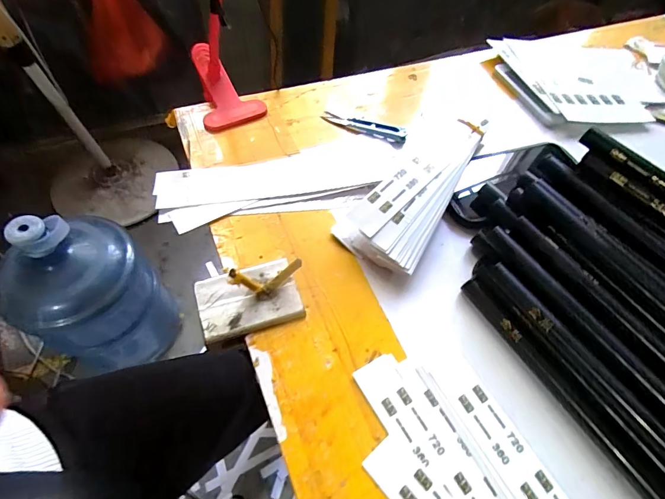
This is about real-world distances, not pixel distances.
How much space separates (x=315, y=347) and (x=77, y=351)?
712 millimetres

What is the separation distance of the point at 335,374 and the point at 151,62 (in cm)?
155.7

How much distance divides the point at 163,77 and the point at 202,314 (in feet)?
4.89

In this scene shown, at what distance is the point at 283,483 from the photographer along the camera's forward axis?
2.829 ft

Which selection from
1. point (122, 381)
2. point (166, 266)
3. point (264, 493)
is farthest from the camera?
point (166, 266)

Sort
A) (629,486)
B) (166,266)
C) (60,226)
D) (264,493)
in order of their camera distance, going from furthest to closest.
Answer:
(166,266) → (264,493) → (60,226) → (629,486)

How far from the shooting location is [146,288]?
894 millimetres

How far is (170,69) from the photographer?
4.761 ft

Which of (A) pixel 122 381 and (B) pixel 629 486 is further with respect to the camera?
(A) pixel 122 381

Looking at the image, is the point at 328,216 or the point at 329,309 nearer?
the point at 329,309

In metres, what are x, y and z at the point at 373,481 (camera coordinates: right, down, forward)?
(0.027, 0.156, 0.253)

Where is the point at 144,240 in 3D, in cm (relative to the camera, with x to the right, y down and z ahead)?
(-59.3, -2.7, 119.2)

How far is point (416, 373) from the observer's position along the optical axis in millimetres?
293

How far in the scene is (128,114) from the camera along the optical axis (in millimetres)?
1653

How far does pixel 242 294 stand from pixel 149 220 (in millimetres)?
1040

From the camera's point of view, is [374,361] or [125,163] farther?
[125,163]

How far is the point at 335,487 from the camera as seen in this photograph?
0.25 m

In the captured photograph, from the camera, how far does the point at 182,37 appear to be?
133.2 cm

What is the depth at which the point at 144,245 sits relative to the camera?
1188 mm

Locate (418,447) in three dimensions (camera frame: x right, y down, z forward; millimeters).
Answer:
(60, 139, 265)

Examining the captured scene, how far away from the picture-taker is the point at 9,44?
861 mm

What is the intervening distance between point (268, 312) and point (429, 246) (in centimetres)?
15.5

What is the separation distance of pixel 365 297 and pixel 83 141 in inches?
46.13
